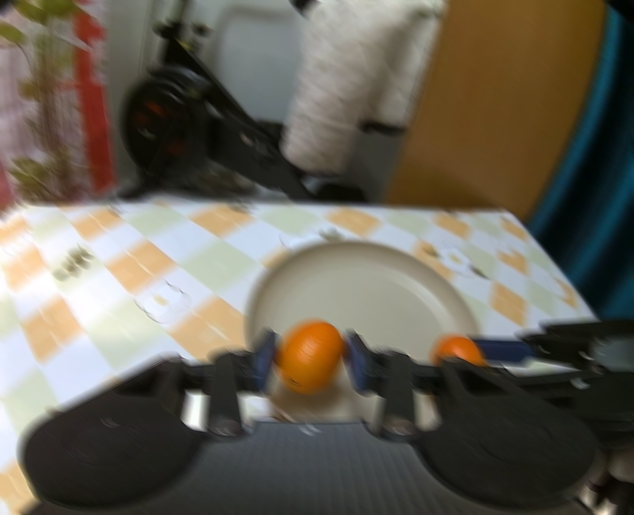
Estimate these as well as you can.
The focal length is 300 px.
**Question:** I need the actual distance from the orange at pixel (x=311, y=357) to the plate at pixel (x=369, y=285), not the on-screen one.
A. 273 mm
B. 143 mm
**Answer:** B

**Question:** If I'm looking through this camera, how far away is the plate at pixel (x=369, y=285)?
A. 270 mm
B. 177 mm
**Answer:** A

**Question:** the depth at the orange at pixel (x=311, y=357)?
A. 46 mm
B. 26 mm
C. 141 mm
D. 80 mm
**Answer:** C

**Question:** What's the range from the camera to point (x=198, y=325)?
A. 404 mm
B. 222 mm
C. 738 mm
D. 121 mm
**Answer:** B

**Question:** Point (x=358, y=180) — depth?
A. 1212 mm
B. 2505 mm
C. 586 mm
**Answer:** A

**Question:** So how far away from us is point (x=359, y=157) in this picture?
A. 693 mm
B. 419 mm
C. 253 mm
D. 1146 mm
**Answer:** D

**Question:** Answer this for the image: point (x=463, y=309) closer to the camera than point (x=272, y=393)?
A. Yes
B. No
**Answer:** B

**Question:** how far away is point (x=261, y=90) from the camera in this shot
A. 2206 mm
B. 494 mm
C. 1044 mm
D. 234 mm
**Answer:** C

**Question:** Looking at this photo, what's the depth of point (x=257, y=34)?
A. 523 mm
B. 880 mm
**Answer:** B

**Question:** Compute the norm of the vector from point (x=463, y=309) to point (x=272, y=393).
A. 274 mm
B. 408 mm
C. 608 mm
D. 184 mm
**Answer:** D

